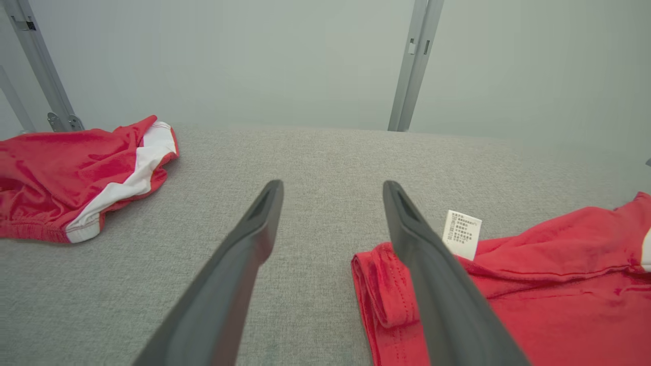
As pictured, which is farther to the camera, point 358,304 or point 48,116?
point 48,116

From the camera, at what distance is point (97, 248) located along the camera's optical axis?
20.0cm

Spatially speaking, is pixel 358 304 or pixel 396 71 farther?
pixel 396 71

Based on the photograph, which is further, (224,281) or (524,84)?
(524,84)

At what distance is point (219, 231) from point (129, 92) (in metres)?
0.601

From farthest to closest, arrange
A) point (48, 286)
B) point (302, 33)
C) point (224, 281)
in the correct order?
point (302, 33), point (48, 286), point (224, 281)

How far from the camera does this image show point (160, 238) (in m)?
0.212

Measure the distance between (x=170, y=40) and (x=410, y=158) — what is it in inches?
22.20

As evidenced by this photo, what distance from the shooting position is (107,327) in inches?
6.14

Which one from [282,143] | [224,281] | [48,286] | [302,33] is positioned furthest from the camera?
[302,33]

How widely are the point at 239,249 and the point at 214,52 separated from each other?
0.606 metres

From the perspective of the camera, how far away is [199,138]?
1.187 feet

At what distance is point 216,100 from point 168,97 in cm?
11.8

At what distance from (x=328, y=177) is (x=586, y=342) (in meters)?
0.249

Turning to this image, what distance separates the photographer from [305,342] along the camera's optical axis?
158 mm

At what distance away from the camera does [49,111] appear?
0.619 meters

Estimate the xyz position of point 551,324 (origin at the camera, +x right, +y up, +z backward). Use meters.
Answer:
(0.159, -0.104, -0.165)

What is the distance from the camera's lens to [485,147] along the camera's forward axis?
39.7 cm

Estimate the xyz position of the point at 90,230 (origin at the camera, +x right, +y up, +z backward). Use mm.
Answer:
(-195, -46, -202)

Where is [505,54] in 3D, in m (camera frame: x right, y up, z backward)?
(0.440, 0.294, -0.586)

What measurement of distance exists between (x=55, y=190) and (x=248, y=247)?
24.8 centimetres

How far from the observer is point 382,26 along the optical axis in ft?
1.761

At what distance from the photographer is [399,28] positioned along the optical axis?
54.1cm
